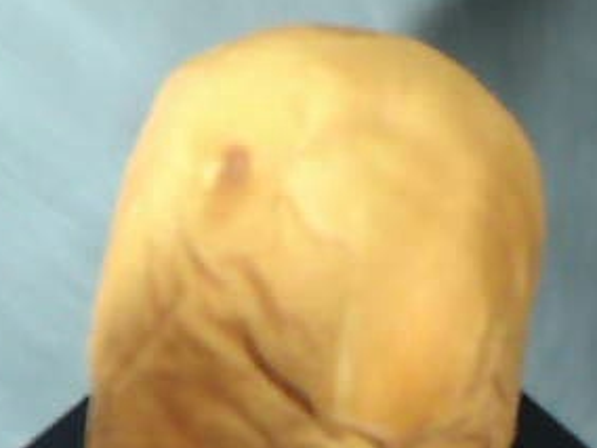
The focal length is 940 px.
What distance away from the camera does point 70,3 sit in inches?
7.50

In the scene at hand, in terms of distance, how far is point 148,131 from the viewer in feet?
0.326

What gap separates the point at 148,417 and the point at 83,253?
0.386 ft

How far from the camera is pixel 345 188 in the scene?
0.084m

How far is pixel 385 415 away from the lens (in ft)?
0.272

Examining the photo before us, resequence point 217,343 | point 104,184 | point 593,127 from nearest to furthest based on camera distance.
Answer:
point 217,343
point 593,127
point 104,184

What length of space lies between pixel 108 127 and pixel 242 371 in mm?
119

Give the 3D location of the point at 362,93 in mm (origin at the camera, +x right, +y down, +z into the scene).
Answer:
(6, -12, 89)

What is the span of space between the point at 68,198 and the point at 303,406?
127mm

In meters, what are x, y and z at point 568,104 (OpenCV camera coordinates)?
(0.048, -0.021, 0.169)

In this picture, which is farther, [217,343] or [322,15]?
[322,15]

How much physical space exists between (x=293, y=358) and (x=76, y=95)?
0.126 metres

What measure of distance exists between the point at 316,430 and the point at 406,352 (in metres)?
0.010

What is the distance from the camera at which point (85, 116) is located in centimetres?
19.4

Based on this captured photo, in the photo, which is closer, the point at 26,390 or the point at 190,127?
the point at 190,127

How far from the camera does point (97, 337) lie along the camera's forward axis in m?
0.095

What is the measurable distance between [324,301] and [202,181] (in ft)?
0.053

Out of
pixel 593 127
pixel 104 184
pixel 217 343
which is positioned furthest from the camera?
pixel 104 184

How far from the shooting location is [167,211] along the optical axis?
0.089m

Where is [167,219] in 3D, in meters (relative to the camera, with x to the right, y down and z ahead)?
(-0.012, 0.000, 0.089)

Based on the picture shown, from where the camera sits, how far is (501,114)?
97 mm

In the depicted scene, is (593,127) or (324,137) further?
(593,127)

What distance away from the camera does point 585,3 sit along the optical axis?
0.165 m
